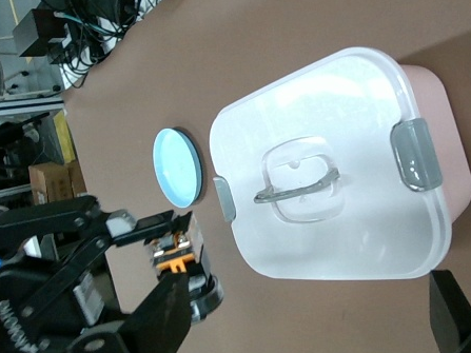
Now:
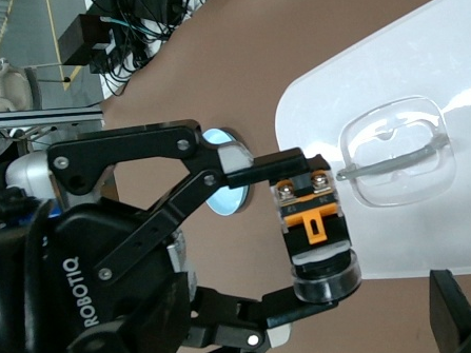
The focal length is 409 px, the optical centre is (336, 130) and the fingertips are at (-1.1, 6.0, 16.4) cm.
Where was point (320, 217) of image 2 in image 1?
[182, 263]
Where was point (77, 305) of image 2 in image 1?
[8, 333]
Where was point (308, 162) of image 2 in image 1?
[173, 225]
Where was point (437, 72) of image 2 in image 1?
[329, 118]
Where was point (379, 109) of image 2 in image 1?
[289, 142]
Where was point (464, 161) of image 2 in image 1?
[350, 192]
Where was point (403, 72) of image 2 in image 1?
[305, 115]
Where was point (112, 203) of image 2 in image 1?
[32, 260]
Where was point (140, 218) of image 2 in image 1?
[53, 270]
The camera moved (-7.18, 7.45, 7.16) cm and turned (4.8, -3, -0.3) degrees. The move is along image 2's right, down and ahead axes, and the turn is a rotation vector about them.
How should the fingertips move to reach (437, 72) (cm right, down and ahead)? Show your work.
Match in image 1: (329, 118)
Lens distortion: small
Without the rotation = (329, 118) rotated by (-4.8, 3, 0.3) degrees = (350, 152)
Disparity in x = 350 − 437 = -87 px
Pixels from centre = 350 − 336 = 14 px
Depth = (focal length × move right − pixels from centre × move ahead) ÷ disparity = (409 × (-7.18) − 14 × 7.16) ÷ (-87) = (-2936.62 − 100.24) ÷ (-87) = -3036.86 ÷ (-87) = 34.9 cm
Right of the camera = (x − centre x) × depth ÷ focal length = (437 − 336) × 34.9 ÷ 409 = 8.6 cm
Down from the camera = (y − centre y) × depth ÷ focal length = (72 − 130) × 34.9 ÷ 409 = -4.9 cm
From the fingertips = (right, down, depth) − fingertips = (8.6, -4.9, 34.9) − (-1.1, 6.0, 16.4) = (9.7, -10.9, 18.5) cm
Would the fingertips close on that exact spot? no
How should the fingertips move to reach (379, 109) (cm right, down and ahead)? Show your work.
Match in image 1: (289, 142)
Lens distortion: small
Without the rotation = (289, 142) rotated by (-4.8, 3, 0.3) degrees = (310, 176)
Disparity in x = 310 − 379 = -69 px
Pixels from centre = 310 − 336 = -26 px
Depth = (focal length × move right − pixels from centre × move ahead) ÷ disparity = (409 × (-7.18) − (-26) × 7.16) ÷ (-69) = (-2936.62 − (-186.16)) ÷ (-69) = -2750.46 ÷ (-69) = 39.9 cm
Right of the camera = (x − centre x) × depth ÷ focal length = (379 − 336) × 39.9 ÷ 409 = 4.2 cm
Down from the camera = (y − centre y) × depth ÷ focal length = (109 − 130) × 39.9 ÷ 409 = -2.0 cm
From the fingertips = (right, down, depth) − fingertips = (4.2, -2.0, 39.9) − (-1.1, 6.0, 16.4) = (5.3, -8.0, 23.5) cm
Would the fingertips close on that exact spot? no
